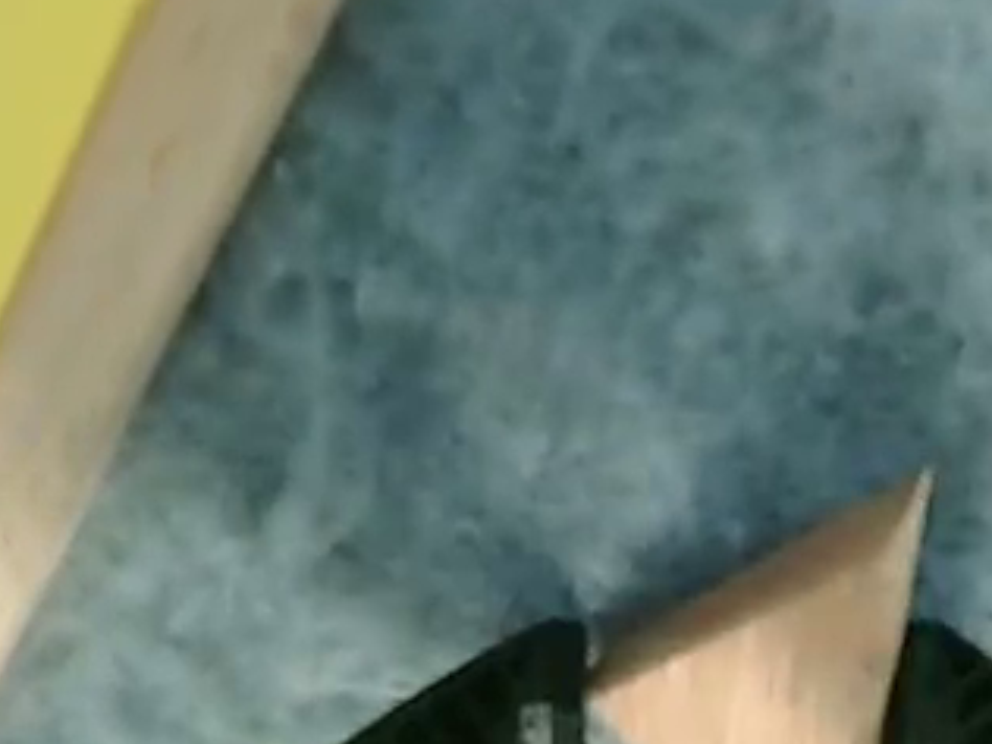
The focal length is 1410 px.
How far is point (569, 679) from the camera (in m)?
0.112
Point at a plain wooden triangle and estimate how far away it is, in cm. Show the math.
Pixel: (745, 698)
Edges: (597, 672), (881, 722)
Size in the image = sqrt((881 - 597)**2 + (722 - 672)**2) = 288 px
Actual size ~ 2.3 cm
Depth = focal length * actual size / size in the image = 1410 * 2.3 / 288 = 11.3 cm
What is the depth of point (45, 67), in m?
0.091
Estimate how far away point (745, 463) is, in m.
0.111
